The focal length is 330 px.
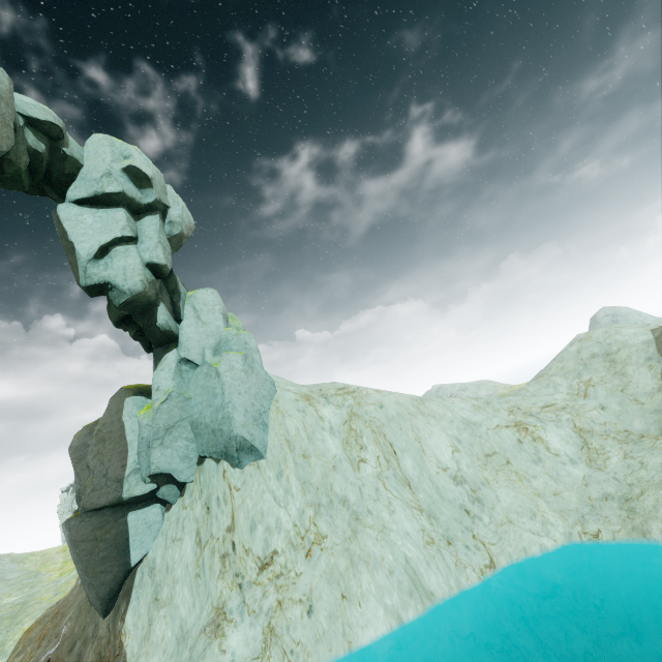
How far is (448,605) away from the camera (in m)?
13.0

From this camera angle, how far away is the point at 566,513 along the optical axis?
14.6m

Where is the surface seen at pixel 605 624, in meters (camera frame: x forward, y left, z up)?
(11.83, -9.81, -10.48)

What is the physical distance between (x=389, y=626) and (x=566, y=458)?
37.3ft

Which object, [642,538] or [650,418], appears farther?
[650,418]

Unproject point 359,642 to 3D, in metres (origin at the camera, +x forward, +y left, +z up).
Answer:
(12.38, -1.06, -11.66)

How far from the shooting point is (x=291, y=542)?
50.9 feet

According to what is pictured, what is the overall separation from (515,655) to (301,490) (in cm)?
1018

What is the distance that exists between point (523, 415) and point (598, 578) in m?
7.94

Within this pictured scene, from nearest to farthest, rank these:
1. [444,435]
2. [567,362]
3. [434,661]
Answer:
[434,661]
[444,435]
[567,362]

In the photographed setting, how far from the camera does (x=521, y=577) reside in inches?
533

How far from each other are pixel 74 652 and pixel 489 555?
813 inches

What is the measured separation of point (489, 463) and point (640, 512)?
5831mm

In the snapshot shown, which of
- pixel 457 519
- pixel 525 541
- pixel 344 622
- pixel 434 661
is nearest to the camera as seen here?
pixel 434 661

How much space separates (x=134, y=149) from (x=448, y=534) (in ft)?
87.1

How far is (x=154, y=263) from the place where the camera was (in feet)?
59.2

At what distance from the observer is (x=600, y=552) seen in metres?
12.8

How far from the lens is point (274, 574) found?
14.9 metres

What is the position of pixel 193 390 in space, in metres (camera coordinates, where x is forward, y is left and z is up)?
(19.02, 7.87, -3.42)

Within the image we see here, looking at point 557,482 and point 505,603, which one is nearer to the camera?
point 505,603

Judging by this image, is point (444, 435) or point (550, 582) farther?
point (444, 435)

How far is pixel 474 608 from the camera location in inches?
508

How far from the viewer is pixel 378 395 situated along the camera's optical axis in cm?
2072
